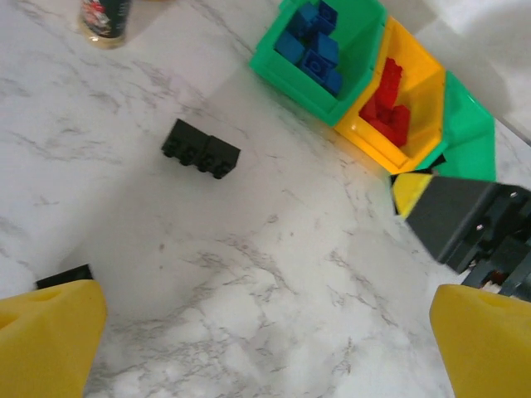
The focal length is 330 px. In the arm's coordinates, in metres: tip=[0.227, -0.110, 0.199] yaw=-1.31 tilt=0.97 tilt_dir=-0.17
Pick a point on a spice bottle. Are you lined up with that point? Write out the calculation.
Spice bottle: at (102, 16)
Going straight down, the gripper lands at: (138, 303)
Offset right in the picture ≈ -0.064 m
Offset up in the picture ≈ 0.220 m
Picture right, in the arm's axes = (cos(yaw), sin(yaw)) = (cos(-1.31), sin(-1.31)) = (0.258, -0.966)
Picture up, in the arm's axes = (-sin(yaw), cos(yaw)) = (0.966, 0.258)
Move = offset right · picture right + offset up · picture up = -0.064 · (0.258, -0.966) + 0.220 · (0.966, 0.258) = (0.196, 0.119) m
Goal = tip + move = (0.227, -0.110) + (0.196, 0.119) = (0.423, 0.009) m
Length of the move = √(0.196² + 0.119²) = 0.229 m
Lined up (within 0.02 m)? 0.229 ≥ 0.02, so no
